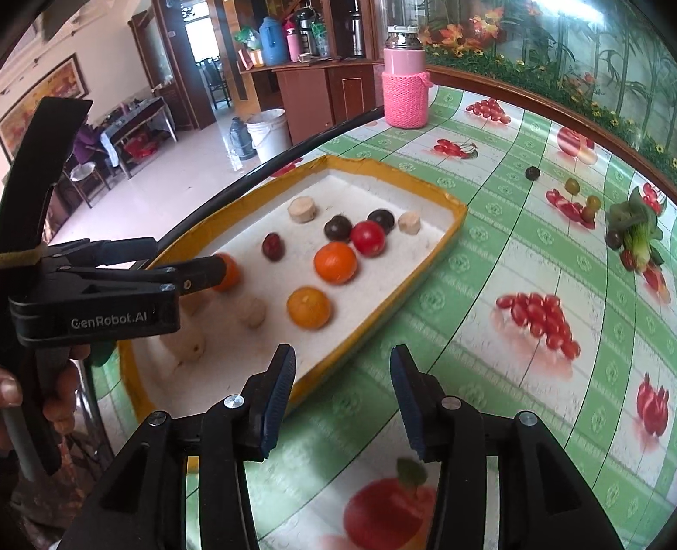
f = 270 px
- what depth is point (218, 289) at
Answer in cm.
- Roughly 22.1 centimeters from the viewpoint.
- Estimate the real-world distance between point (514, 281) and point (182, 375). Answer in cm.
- Somewhere around 29.7 centimeters.
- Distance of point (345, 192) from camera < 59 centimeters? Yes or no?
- Yes
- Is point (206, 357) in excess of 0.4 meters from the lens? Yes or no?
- No
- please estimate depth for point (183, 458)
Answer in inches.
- That's 2.4 inches.
